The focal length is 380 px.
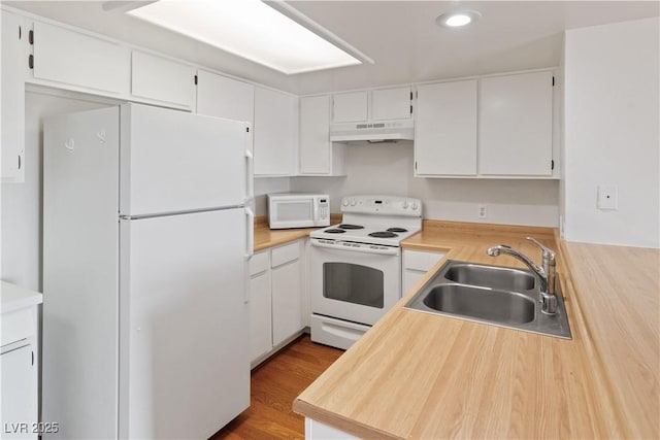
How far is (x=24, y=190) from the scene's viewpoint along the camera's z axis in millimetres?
1896

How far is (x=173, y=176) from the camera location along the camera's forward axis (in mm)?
1718

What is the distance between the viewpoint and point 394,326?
4.08ft

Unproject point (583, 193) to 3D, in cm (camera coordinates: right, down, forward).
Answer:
(126, -13, 189)

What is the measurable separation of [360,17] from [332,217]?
2.16 metres

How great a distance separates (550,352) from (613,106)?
1.40 metres

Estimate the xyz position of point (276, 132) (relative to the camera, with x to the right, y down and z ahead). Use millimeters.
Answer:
(-460, -760, 3285)

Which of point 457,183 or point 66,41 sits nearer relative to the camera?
point 66,41

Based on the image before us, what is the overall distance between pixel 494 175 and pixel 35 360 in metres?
2.86

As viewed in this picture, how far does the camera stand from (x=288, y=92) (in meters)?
3.37

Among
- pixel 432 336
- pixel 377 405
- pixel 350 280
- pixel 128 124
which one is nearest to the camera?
pixel 377 405

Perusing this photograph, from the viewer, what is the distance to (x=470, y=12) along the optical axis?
1.68 meters

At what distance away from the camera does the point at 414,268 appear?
269 cm

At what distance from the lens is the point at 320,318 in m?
3.10

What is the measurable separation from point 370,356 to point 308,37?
6.23 ft

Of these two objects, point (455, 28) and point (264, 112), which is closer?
point (455, 28)

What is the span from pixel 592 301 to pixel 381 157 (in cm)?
253

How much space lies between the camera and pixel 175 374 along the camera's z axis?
178 centimetres

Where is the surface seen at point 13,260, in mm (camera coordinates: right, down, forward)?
(-1560, 198, 1870)

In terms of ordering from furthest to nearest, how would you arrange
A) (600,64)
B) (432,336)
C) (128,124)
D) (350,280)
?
(350,280) > (600,64) > (128,124) > (432,336)

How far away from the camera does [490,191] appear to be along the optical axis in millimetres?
3078

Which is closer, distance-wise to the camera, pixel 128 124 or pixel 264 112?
pixel 128 124

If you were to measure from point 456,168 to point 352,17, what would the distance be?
1.56 meters
